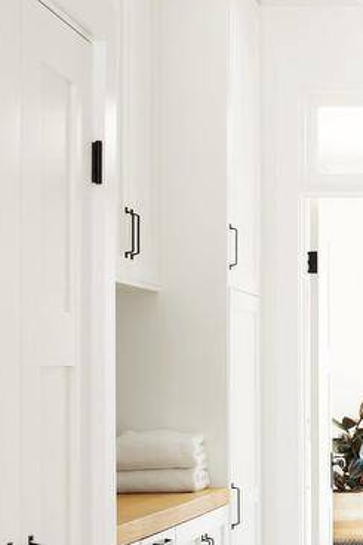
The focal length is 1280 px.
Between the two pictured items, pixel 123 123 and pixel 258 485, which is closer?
pixel 123 123

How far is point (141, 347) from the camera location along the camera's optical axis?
4429mm

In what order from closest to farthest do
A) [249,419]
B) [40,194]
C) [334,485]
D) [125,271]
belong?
[40,194]
[125,271]
[249,419]
[334,485]

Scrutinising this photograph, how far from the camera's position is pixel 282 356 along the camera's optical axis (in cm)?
497

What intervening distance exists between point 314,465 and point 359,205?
3.90m

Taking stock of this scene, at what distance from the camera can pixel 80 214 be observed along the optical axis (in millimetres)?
2676

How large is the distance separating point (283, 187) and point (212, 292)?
0.83 meters

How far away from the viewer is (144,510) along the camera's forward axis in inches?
135

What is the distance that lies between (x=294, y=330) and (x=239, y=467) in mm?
709

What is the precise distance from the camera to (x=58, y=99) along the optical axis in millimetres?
2551

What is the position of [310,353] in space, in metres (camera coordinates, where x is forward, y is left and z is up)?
(5.16, -0.52, -0.33)

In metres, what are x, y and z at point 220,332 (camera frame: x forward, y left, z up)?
(4.35, -0.13, -0.20)

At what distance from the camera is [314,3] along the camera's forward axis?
16.5 ft

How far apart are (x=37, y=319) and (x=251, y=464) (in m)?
2.51

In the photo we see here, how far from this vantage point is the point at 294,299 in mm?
5015

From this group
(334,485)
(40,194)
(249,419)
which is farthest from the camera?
(334,485)

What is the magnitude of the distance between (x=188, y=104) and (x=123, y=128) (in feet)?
1.67

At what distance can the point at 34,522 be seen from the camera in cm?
233

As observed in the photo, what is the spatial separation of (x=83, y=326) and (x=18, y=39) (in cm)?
63

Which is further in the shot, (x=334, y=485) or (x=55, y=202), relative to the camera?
(x=334, y=485)

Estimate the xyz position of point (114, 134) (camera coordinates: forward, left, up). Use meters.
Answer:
(2.89, 0.15, 0.31)

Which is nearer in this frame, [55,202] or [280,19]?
[55,202]

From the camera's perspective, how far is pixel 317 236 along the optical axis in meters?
5.26
